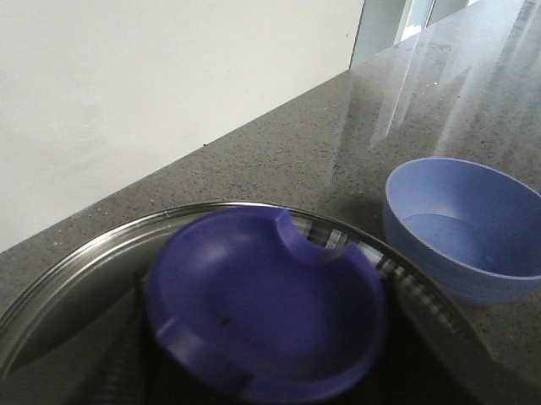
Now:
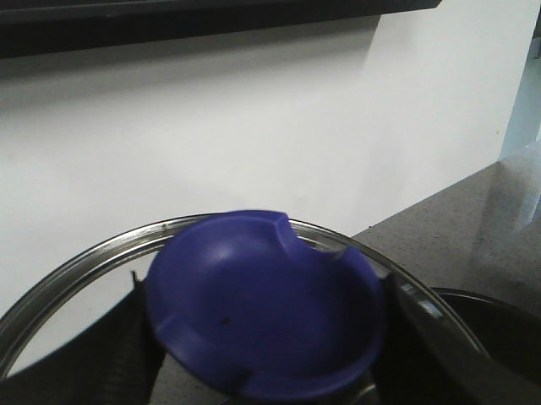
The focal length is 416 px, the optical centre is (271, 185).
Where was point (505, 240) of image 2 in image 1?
[350, 151]
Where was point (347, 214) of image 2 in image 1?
[169, 130]
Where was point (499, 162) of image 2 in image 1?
[350, 70]
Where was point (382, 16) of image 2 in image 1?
out of view
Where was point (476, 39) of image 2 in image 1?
out of view
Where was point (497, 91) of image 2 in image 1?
out of view
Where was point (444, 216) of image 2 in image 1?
[289, 129]
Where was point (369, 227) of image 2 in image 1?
[204, 145]
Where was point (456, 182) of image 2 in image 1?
[306, 92]
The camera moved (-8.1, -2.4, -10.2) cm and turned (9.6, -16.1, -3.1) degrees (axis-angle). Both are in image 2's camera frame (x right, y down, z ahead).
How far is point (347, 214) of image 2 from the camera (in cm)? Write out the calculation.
Same point in image 1: (169, 130)
Lens distortion: small
With the camera's turn undone = (169, 130) rotated by (-9.6, 16.1, 3.1) degrees = (290, 199)
Shift in x = 290 − 347 = -57 px
Pixels from centre = 290 − 271 = 19 px
Depth = (focal length × move right − pixels from centre × move ahead) ÷ shift = (416 × (-8.1) − 19 × (-10.2)) ÷ (-57) = (-3369.6 − (-193.8)) ÷ (-57) = -3175.8 ÷ (-57) = 55.7 cm
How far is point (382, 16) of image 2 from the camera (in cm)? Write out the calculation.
Same point in image 1: out of view, so can't triangulate
Depth ≈ 45.3 cm
